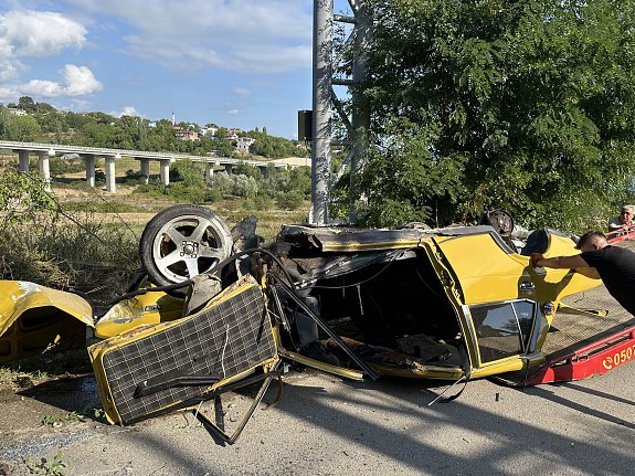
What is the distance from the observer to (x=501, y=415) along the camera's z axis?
4.59 meters

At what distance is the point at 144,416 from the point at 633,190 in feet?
34.7

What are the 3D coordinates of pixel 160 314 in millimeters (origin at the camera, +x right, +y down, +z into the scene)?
(-1399, 680, 5209)

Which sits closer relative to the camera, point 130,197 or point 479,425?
point 479,425

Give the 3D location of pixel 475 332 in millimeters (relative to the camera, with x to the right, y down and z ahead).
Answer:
(1289, 775, 4745)

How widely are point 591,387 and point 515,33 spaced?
18.5 ft

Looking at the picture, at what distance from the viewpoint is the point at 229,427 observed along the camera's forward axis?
4.34 m

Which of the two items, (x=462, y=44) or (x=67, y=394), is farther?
(x=462, y=44)

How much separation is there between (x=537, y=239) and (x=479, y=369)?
1563 millimetres

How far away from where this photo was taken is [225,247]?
5611mm

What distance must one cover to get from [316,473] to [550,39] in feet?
24.7

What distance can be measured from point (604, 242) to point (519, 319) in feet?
3.12

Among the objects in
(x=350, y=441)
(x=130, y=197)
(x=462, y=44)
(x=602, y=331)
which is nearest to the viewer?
(x=350, y=441)

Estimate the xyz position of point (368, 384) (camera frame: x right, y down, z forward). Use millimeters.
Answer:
(459, 1326, 5255)

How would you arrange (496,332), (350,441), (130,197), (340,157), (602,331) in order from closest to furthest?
1. (350,441)
2. (496,332)
3. (602,331)
4. (340,157)
5. (130,197)

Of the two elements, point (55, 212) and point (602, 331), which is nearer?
point (602, 331)

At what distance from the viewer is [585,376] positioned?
5.31 metres

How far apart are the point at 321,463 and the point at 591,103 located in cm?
793

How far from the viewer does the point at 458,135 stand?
9.09m

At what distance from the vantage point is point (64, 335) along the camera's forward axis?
587 cm

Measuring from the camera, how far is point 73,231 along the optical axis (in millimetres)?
8751

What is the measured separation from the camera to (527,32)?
8628mm

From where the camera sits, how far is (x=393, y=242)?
4.81 m
